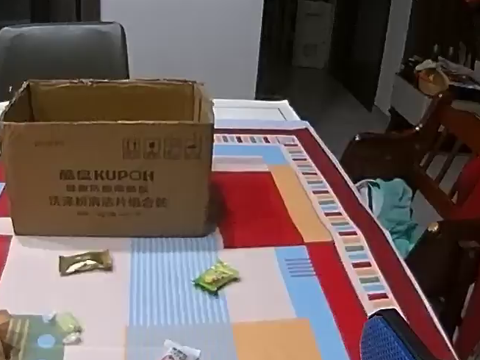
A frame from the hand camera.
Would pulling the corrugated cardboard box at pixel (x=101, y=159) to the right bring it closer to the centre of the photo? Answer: Yes.
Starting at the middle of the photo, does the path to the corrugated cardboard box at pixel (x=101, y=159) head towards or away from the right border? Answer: Away from.
